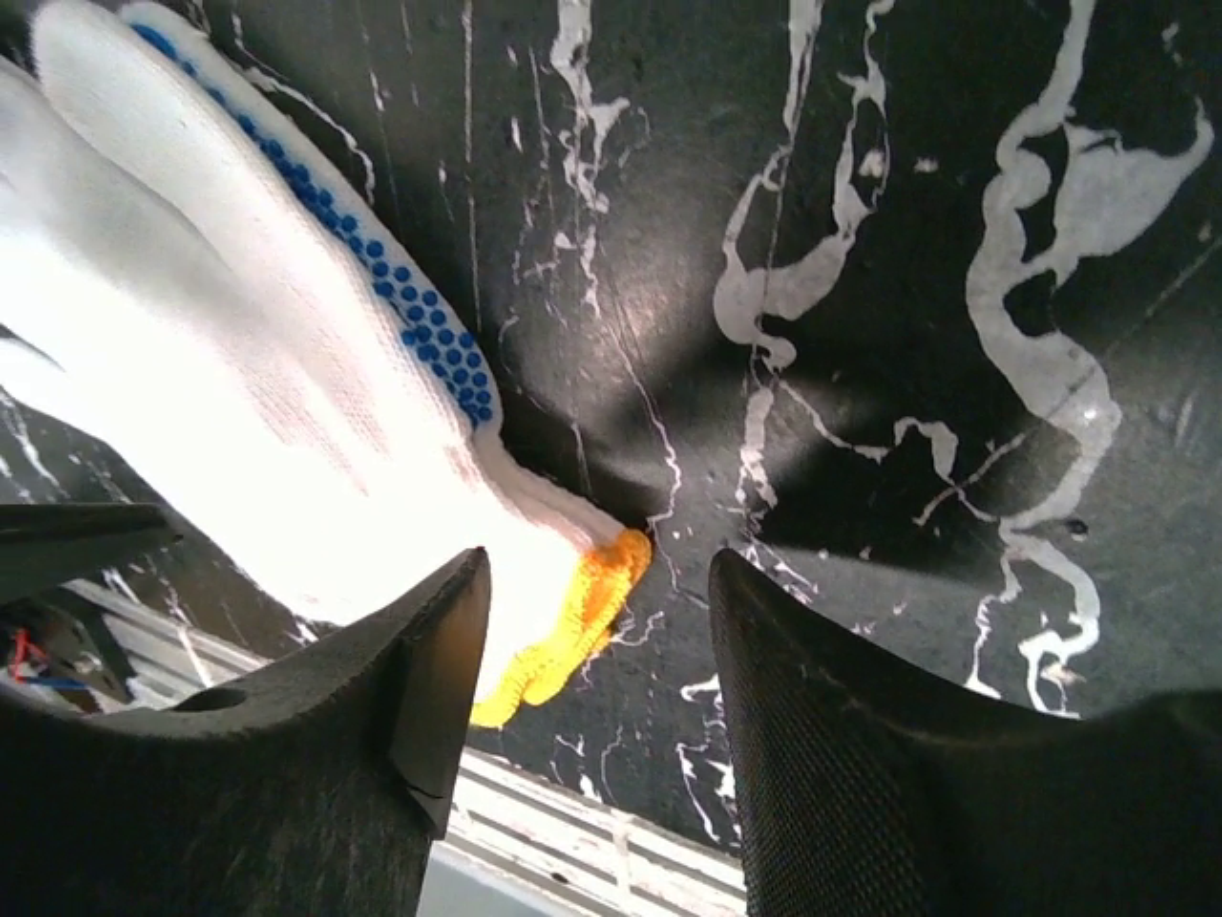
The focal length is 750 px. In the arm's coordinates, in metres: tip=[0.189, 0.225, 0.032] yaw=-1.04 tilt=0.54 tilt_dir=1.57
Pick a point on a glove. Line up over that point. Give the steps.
Glove: pixel (218, 314)
Where the gripper would land: (628, 530)
Gap right in the image ~ -0.096 m
Gap up in the image ~ 0.034 m
Image right, in the arm's axes = (cos(yaw), sin(yaw)) = (cos(-1.04), sin(-1.04)) = (0.506, -0.862)
Image up, in the arm's axes = (-sin(yaw), cos(yaw)) = (0.862, 0.506)
Move = gap right * image right + gap up * image up = -0.096 * (0.506, -0.862) + 0.034 * (0.862, 0.506) = (-0.019, 0.100) m
New position = tip + move = (0.189, 0.225) + (-0.019, 0.100) = (0.170, 0.325) m
Distance to move = sqrt((-0.019)**2 + 0.100**2) = 0.102 m
Already lined up (within 0.02 m)? 0.102 >= 0.02, so no
